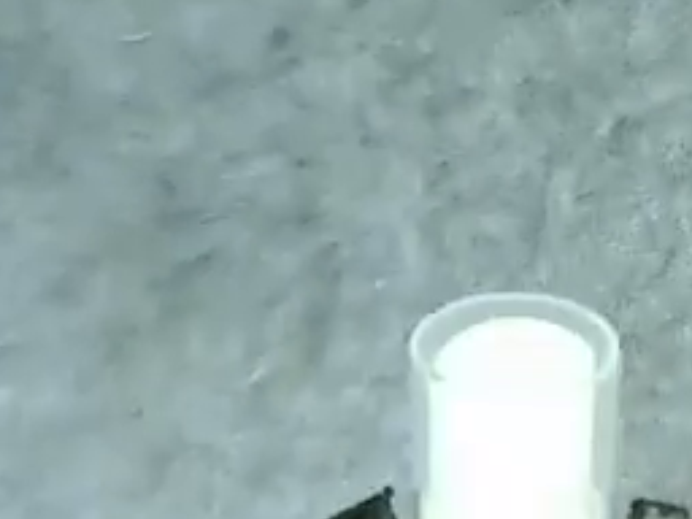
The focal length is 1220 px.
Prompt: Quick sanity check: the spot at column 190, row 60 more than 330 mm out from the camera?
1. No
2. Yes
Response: 1

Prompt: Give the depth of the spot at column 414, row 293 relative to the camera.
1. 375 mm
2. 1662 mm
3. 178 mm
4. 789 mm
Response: 3

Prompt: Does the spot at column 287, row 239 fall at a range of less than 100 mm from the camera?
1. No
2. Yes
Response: 1

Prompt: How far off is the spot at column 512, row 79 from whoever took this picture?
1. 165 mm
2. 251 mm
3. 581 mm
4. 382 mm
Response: 1

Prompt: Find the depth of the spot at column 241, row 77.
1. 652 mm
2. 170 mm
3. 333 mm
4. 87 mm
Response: 2

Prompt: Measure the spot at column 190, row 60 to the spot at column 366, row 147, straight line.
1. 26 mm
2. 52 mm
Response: 1

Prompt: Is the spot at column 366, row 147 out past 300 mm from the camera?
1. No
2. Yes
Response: 1

